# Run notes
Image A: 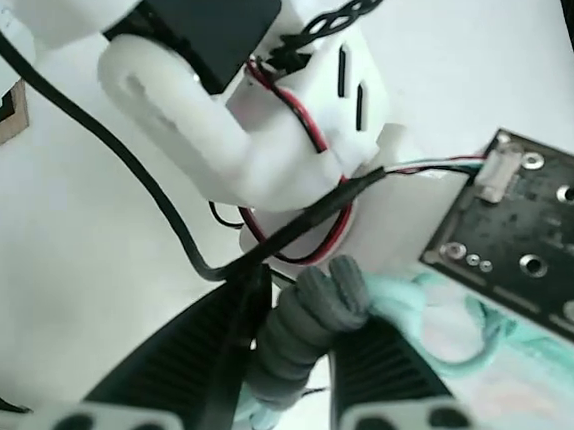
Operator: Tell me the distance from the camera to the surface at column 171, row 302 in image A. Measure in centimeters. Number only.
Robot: 29.4
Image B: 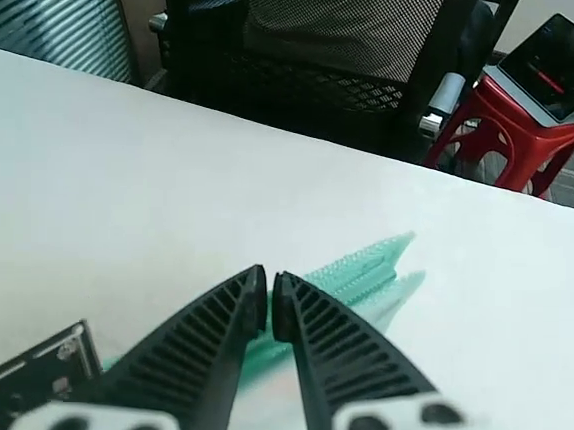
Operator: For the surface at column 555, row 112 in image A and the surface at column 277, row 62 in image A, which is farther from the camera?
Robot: surface at column 555, row 112 in image A
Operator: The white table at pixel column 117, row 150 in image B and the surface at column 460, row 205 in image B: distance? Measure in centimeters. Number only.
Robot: 31.2
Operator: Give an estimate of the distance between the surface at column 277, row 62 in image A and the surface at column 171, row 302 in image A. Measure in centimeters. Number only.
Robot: 18.2
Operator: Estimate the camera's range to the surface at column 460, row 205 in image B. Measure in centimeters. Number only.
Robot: 40.8
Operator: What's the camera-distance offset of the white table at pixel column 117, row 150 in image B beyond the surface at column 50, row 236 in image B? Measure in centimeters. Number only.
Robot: 5.3
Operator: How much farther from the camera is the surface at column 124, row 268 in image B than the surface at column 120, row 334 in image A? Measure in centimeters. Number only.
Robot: 5.8
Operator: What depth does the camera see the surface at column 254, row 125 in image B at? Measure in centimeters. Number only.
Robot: 43.8
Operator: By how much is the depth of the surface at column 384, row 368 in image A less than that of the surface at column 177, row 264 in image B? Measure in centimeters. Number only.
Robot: 25.6
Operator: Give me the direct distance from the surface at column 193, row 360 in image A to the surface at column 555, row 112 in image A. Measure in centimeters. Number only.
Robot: 42.0
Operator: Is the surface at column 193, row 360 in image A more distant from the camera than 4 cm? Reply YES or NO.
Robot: YES
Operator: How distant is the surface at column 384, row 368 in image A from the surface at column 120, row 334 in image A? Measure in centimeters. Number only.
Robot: 23.2
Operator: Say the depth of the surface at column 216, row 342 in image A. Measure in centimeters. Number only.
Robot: 10.1
